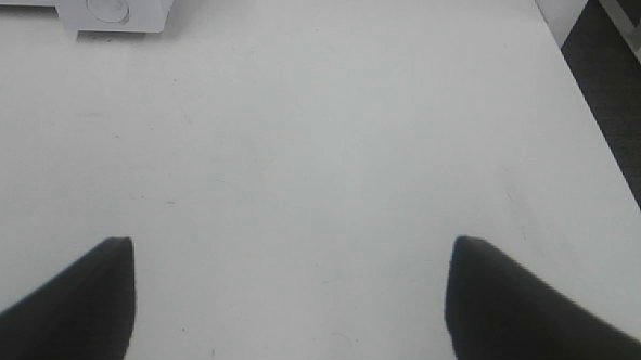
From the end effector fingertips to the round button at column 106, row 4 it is 43 cm.
